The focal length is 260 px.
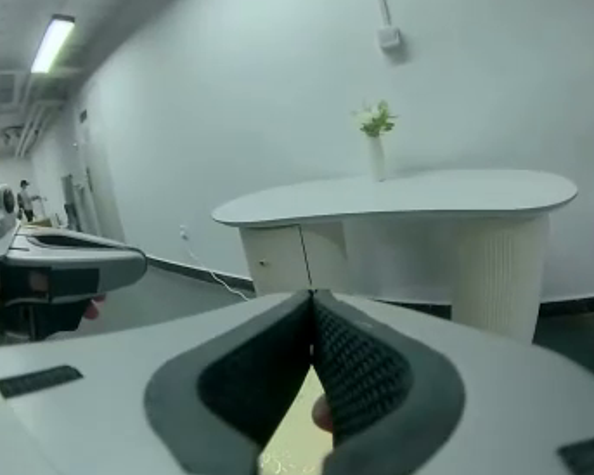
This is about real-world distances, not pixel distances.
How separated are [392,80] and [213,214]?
84.8 centimetres

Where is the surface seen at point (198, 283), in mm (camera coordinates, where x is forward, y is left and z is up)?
(1975, 732, -360)

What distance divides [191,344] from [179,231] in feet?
6.71

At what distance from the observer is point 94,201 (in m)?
2.71

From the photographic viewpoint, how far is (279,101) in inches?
44.19

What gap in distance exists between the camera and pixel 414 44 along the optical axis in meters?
0.75

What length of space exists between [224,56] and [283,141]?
597mm

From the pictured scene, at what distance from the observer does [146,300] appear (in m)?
1.81

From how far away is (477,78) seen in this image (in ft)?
2.31

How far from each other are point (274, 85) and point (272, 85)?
0.035 ft

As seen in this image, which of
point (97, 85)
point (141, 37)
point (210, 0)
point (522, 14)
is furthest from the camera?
point (97, 85)

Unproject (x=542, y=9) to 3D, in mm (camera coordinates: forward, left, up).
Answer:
(455, -894, 746)

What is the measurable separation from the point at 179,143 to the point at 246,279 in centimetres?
99.5

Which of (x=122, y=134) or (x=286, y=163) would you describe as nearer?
(x=286, y=163)

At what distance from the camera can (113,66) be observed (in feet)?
5.50

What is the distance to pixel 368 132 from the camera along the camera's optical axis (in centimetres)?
85.7

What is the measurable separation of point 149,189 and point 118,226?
940mm

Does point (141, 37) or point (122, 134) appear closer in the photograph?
point (141, 37)

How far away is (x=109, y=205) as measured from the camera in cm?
247.1

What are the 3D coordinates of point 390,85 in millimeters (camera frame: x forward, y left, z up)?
(867, -371, 585)

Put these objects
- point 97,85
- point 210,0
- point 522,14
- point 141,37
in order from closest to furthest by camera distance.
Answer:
point 522,14, point 210,0, point 141,37, point 97,85

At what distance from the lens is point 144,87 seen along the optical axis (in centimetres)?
155.8

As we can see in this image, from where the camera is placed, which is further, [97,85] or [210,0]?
[97,85]
